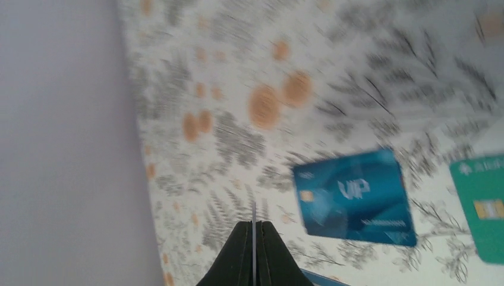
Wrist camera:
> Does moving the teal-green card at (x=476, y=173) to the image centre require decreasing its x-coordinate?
Yes
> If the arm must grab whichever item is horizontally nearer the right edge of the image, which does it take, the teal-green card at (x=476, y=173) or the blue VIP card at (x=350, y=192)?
The teal-green card
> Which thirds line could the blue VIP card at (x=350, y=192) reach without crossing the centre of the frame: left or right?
Right
